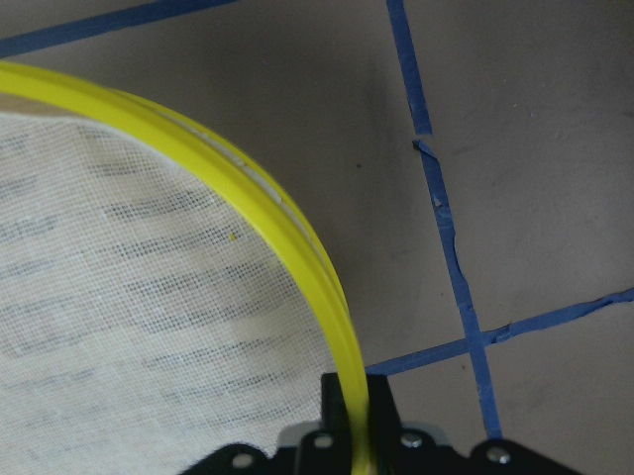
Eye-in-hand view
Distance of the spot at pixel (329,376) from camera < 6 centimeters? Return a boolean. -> false
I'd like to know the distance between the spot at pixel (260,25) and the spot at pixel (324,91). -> 5.1 centimeters
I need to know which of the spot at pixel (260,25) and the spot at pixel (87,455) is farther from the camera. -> the spot at pixel (260,25)
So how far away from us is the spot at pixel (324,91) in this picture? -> 26.6 centimeters
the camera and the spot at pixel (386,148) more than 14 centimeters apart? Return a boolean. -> true
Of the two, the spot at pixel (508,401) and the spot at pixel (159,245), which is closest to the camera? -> the spot at pixel (159,245)
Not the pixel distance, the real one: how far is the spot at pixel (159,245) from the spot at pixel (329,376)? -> 7.9 centimeters
